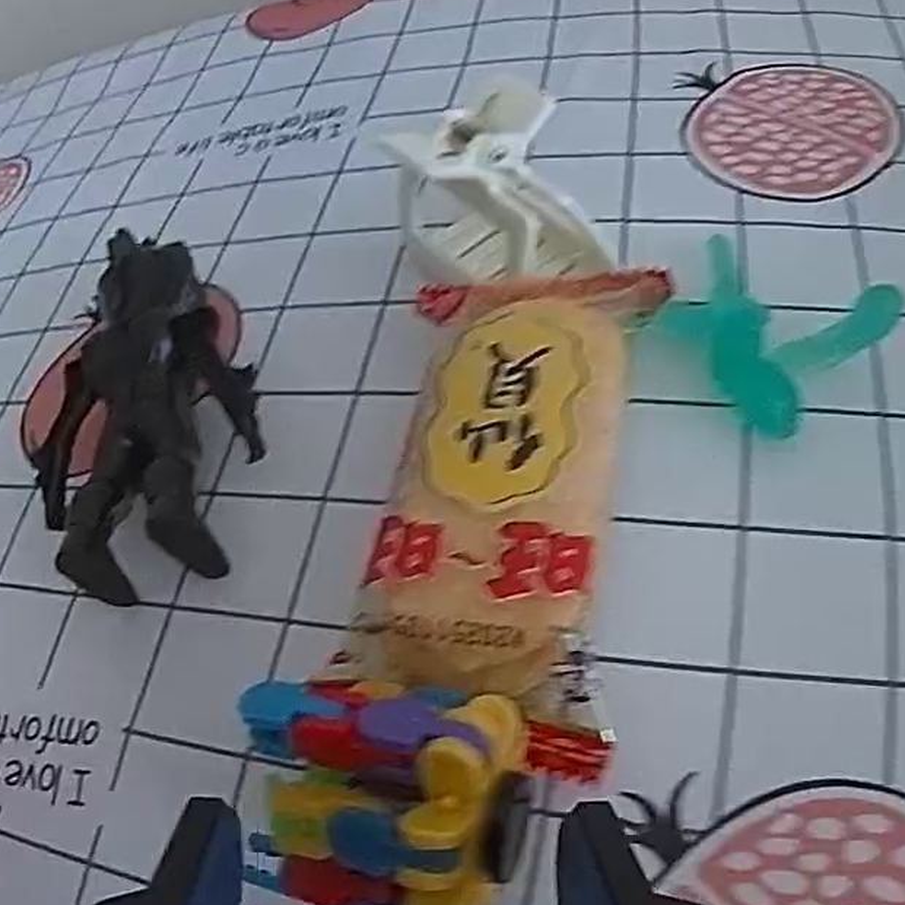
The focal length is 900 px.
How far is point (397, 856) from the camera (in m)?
0.13
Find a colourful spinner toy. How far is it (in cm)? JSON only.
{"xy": [402, 823], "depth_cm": 12.8}
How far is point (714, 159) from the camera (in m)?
0.20
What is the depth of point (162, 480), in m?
0.19
